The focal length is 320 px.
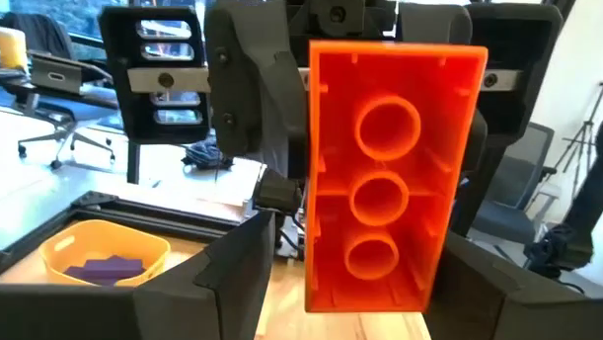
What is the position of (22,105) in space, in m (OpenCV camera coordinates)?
(-2.175, -0.504, 2.517)

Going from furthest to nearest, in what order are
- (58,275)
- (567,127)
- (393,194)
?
(567,127)
(58,275)
(393,194)

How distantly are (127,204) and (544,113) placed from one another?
9.982 feet

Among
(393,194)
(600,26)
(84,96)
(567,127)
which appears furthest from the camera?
(567,127)

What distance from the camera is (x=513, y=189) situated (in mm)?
2079

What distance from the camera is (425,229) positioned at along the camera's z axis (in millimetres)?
80

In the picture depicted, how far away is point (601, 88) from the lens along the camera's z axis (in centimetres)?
258.9

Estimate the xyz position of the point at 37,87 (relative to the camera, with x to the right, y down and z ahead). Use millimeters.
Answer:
(-1398, -436, 1707)

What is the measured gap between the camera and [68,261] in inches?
18.75

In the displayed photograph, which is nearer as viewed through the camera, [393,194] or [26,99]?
[393,194]

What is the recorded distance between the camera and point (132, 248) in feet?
1.69

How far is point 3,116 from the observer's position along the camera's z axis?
3210 millimetres

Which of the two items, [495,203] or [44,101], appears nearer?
[495,203]

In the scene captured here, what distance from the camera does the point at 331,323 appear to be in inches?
19.96

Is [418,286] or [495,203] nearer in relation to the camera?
[418,286]

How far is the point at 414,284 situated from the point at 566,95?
3.30 m

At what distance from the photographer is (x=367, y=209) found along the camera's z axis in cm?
7.9

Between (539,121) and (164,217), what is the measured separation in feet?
9.75

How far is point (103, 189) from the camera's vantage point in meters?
0.70

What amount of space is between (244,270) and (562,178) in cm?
356.1

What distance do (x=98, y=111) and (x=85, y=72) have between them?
121.3 cm

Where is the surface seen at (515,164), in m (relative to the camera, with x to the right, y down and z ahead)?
(1.425, -0.036, 2.067)

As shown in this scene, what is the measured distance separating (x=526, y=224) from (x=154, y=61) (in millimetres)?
2275
